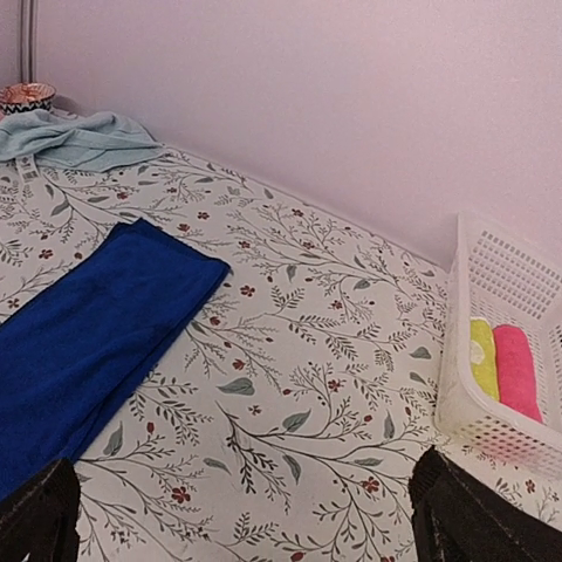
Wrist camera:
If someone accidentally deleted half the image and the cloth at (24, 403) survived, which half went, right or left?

right

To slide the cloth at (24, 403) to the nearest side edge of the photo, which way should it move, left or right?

left

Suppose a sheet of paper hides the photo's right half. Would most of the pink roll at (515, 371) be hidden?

yes

